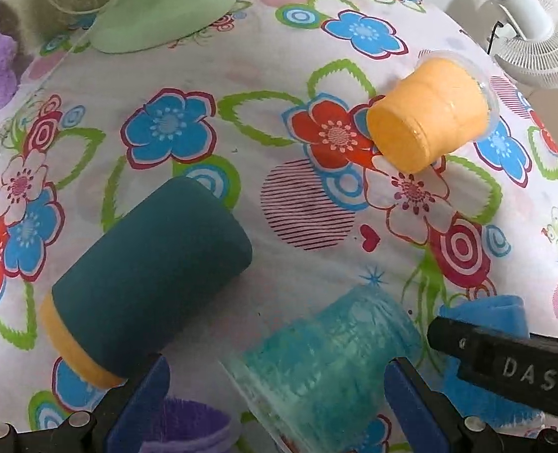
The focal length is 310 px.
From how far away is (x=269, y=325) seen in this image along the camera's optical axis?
172 mm

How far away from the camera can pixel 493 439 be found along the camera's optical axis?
53mm

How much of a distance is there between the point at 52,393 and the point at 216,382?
12.6cm

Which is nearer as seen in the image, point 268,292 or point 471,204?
point 268,292

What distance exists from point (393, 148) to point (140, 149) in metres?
0.18

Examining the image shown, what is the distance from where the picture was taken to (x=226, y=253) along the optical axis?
0.15 m

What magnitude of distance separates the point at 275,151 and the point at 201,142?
53mm

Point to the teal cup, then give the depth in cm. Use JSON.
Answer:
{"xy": [321, 374], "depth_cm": 10.5}

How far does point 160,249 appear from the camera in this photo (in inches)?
5.31

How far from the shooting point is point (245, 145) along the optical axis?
0.697ft

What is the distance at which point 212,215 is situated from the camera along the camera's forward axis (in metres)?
0.15

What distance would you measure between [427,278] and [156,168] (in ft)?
0.65

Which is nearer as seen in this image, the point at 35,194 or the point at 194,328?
the point at 194,328

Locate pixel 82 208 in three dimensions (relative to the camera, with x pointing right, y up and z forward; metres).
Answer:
(-0.144, 0.018, 0.194)

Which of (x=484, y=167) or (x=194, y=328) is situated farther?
(x=484, y=167)

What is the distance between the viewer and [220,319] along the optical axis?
0.17 m

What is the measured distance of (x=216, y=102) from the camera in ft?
0.74

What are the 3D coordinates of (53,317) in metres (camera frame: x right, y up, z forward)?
(-0.109, -0.039, 0.114)
